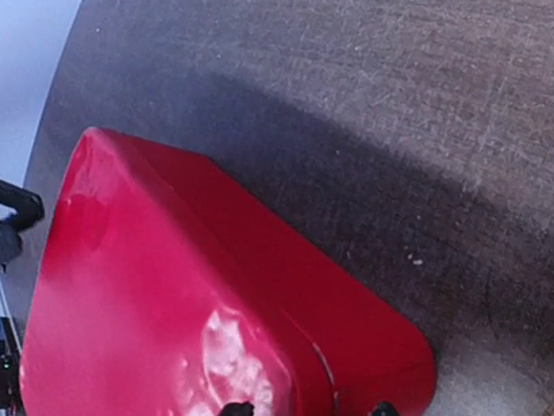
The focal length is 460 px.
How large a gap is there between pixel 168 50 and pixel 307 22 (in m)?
0.131

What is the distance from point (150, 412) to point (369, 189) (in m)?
0.107

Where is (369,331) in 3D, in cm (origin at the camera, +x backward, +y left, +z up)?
(-12.6, -2.6, -3.5)

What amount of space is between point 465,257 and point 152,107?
23.1 centimetres

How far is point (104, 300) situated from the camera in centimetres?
16.1

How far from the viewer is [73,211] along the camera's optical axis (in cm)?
19.8

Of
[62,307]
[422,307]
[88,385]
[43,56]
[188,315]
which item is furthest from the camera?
[43,56]

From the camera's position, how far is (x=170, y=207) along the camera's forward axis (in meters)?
0.145

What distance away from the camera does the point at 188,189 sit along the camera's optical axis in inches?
6.80

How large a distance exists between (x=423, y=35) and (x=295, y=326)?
0.114 metres

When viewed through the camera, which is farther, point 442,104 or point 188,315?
point 442,104

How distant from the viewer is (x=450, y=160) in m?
0.142

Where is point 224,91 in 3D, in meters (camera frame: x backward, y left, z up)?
(-0.238, 0.028, 0.062)

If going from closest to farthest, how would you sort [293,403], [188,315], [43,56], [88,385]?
[293,403] → [188,315] → [88,385] → [43,56]

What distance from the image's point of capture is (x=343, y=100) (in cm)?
17.9

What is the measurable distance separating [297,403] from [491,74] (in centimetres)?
11.6

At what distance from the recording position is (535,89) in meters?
0.123

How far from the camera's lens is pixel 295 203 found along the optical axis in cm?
19.0

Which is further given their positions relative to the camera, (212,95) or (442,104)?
(212,95)

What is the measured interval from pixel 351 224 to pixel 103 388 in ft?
0.368

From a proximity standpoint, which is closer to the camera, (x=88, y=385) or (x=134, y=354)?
(x=134, y=354)

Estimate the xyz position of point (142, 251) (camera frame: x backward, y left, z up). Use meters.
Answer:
(-0.145, 0.044, -0.015)

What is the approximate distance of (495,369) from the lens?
12.2 centimetres
